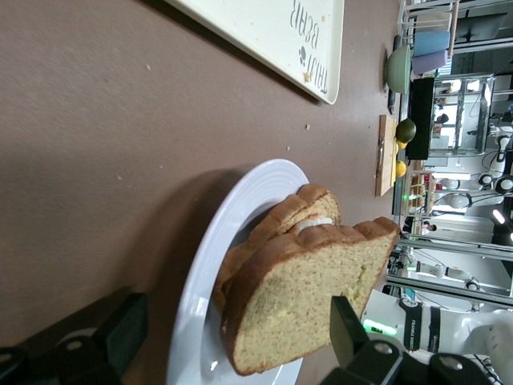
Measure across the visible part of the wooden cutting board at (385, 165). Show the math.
True size ≈ 24.6 cm
Opposite edges: (384, 193), (389, 115)
Size in the image = √((389 - 384)² + (193 - 115)²) = 78 px
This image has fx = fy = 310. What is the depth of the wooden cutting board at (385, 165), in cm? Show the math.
Depth = focal length × true size / size in the image = 310 × 24.6 / 78 = 97.8 cm
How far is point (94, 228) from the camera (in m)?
0.134
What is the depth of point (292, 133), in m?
0.327
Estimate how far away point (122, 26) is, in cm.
13.9
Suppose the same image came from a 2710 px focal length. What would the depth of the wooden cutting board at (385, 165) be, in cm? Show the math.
Depth = focal length × true size / size in the image = 2710 × 24.6 / 78 = 854.7 cm
